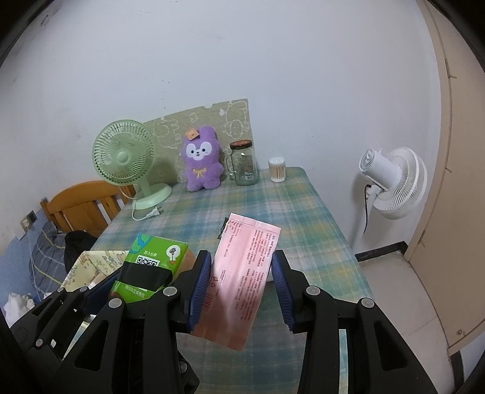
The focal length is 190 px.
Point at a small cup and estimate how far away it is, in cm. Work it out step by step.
Pixel: (276, 164)
Opposite edges: (276, 157), (276, 182)
Size in pixels = 182 − 157 = 25 px
True size ≈ 8.2 cm
Depth = focal length × true size ÷ size in pixels = 190 × 8.2 ÷ 25 = 62.3 cm
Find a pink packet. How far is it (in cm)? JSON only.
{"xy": [246, 246], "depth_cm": 12.6}
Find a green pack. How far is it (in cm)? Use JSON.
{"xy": [160, 252], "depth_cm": 12.0}
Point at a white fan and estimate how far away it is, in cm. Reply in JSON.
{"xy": [398, 175], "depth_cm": 48.8}
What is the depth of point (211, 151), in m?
0.604
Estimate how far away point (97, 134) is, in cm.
60.6
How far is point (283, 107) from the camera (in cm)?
58.5
